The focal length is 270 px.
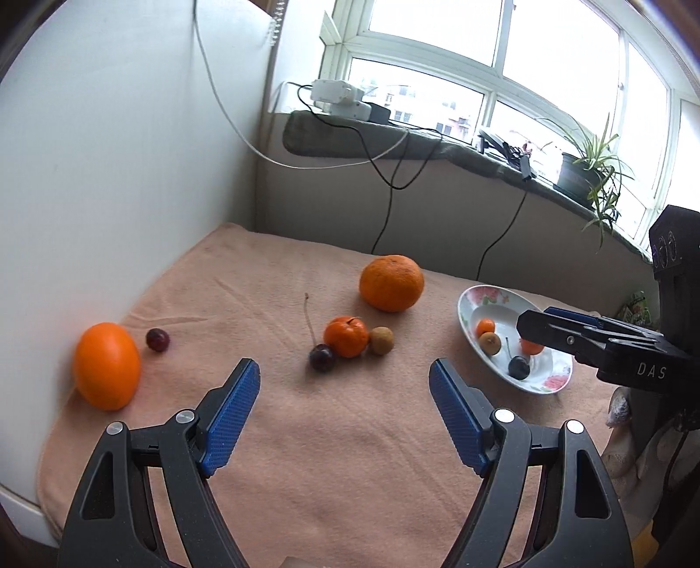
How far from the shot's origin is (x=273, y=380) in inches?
8.30

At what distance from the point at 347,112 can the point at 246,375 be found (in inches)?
20.04

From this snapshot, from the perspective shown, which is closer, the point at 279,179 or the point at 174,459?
the point at 174,459

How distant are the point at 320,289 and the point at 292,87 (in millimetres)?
466

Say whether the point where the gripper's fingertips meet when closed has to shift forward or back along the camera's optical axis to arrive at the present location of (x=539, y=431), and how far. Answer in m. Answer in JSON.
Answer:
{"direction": "back", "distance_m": 0.070}

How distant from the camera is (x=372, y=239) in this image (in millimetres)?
529

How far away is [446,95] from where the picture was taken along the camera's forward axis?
0.93 m

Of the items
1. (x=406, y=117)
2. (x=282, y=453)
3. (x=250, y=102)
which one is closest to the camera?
(x=282, y=453)

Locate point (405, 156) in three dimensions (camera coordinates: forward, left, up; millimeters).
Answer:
(434, -109, 242)

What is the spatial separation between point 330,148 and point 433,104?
914 millimetres

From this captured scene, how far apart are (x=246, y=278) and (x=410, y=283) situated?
19.1 centimetres

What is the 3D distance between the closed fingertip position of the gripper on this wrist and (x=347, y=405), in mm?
96

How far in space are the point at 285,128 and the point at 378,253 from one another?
31.1 cm

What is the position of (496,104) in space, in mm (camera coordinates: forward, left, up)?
(886, -715, 877)

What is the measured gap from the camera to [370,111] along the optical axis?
44.3cm

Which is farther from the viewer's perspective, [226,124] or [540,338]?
[226,124]

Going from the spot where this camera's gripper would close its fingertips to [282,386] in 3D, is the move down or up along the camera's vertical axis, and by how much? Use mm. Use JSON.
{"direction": "down", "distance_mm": 45}

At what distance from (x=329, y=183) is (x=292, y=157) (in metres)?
0.09

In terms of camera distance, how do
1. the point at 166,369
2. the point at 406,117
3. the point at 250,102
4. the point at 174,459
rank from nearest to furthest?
the point at 174,459 < the point at 166,369 < the point at 250,102 < the point at 406,117

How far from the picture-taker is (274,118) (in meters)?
0.42

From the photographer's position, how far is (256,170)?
48.2 cm

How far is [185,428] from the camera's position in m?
0.06

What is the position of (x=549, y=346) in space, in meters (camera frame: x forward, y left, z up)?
(0.120, -0.118, -0.032)

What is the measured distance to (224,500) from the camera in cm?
12.3

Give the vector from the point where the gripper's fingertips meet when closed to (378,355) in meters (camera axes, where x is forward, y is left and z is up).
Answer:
(0.126, -0.033, -0.028)

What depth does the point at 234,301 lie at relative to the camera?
27.6cm

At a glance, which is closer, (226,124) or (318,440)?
(318,440)
